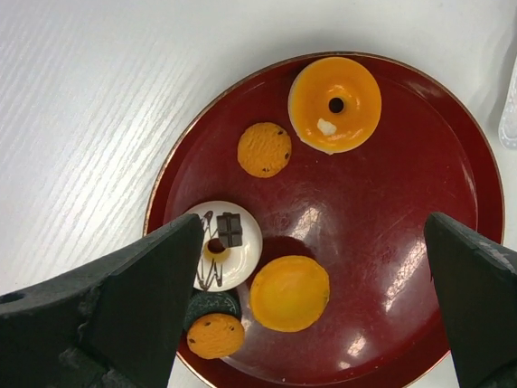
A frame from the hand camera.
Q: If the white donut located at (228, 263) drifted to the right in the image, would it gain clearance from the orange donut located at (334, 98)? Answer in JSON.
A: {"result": "no"}
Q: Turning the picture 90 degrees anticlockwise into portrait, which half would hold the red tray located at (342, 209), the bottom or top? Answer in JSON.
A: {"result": "top"}
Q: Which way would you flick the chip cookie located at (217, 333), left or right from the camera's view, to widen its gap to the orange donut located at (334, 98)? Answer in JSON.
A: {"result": "left"}
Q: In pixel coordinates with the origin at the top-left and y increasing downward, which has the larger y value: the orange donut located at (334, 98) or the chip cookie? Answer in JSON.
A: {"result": "the chip cookie"}
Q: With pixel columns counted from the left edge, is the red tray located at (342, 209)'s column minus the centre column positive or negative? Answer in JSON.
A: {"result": "positive"}
